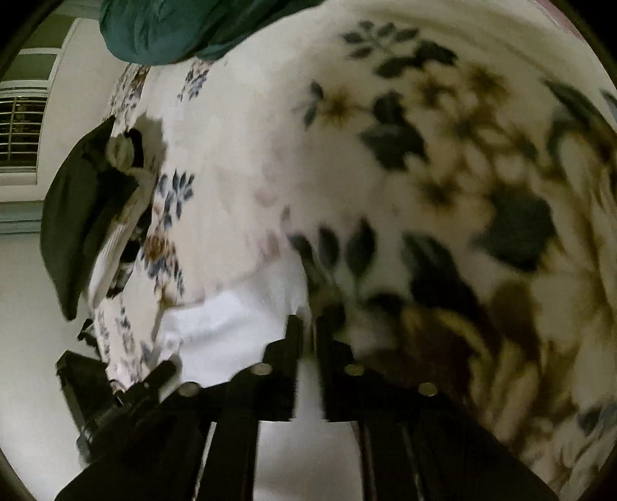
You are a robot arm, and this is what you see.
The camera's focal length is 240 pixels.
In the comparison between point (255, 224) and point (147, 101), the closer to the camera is point (255, 224).
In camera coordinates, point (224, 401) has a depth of 6.4 cm.
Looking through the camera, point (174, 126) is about 22.1 cm away.
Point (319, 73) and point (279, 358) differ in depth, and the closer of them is point (279, 358).
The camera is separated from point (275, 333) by 15.5 cm.
